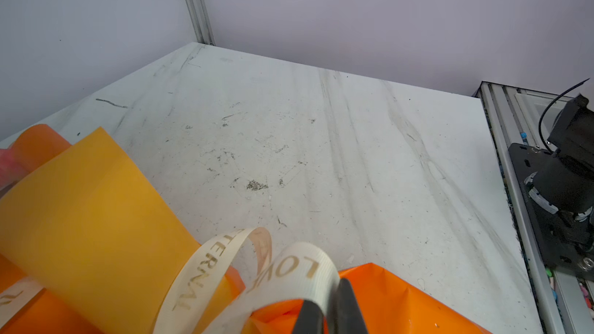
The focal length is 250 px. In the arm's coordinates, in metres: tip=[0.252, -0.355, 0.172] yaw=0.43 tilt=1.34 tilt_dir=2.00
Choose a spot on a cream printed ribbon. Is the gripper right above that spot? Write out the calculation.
Cream printed ribbon: at (303, 275)
Spot straight below the gripper: below the picture
Offset right in the picture ≈ -0.010 m
Offset up in the picture ≈ 0.004 m
Picture right, in the arm's axes = (cos(yaw), sin(yaw)) = (cos(0.43), sin(0.43)) = (0.909, 0.417)
Picture up, in the arm's axes = (-sin(yaw), cos(yaw)) = (-0.417, 0.909)
Move = offset right × picture right + offset up × picture up = -0.010 × (0.909, 0.417) + 0.004 × (-0.417, 0.909) = (-0.011, -0.001) m
New position = tip + move = (0.252, -0.355) + (-0.011, -0.001) = (0.241, -0.356) m
Distance to move = √((-0.011)² + (-0.001)²) = 0.011 m
Lined up (within 0.02 m)? 0.011 < 0.02, so yes
